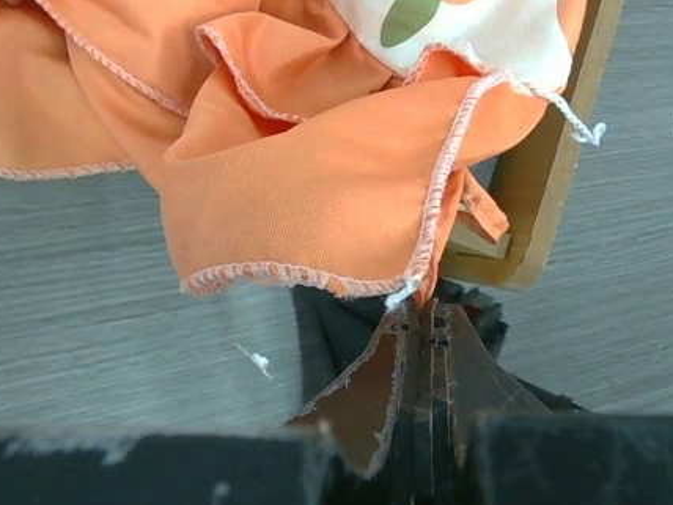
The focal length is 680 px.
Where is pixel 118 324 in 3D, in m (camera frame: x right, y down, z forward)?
(-0.090, 0.030, 0.305)

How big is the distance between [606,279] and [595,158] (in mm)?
70

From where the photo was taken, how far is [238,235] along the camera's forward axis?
151 mm

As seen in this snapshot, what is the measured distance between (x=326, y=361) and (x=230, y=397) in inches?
1.82

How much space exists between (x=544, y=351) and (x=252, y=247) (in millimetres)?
261

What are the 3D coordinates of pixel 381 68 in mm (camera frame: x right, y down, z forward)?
(13, -52, 190)

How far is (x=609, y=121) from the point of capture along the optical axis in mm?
369

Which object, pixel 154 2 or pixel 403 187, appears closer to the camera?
pixel 403 187

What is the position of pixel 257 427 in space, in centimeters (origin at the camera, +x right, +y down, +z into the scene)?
(-3.5, 8.0, 32.4)

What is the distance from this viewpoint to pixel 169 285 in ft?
1.01

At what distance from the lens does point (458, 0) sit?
0.583ft

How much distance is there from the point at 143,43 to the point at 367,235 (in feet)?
0.29

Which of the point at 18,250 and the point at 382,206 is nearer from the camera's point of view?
the point at 382,206

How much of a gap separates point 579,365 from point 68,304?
261mm

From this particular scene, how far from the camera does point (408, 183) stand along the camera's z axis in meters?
0.14

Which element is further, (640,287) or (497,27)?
(640,287)

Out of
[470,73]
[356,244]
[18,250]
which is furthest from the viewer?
[18,250]

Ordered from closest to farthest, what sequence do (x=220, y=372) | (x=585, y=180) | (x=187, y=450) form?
(x=187, y=450)
(x=220, y=372)
(x=585, y=180)

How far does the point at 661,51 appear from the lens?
377 mm

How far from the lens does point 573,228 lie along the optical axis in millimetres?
366

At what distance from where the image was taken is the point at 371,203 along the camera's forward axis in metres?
0.14

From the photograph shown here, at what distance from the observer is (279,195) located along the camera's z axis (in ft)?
0.49
